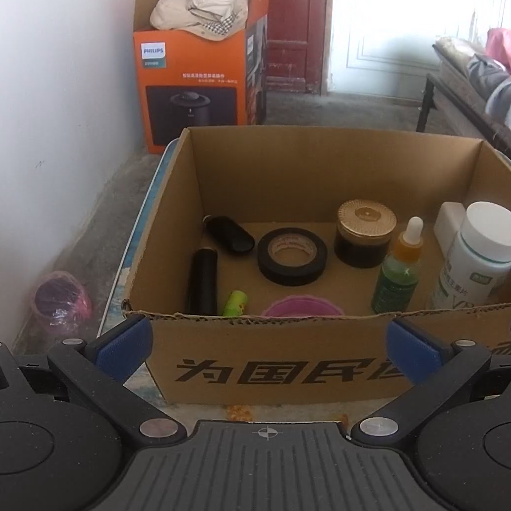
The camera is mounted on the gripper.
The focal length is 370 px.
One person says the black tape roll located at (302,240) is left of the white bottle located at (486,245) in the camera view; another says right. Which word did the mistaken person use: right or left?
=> Right
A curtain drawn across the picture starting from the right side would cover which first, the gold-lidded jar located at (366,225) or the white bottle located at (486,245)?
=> The white bottle
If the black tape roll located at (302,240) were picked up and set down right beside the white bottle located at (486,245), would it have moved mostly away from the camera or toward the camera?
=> Toward the camera
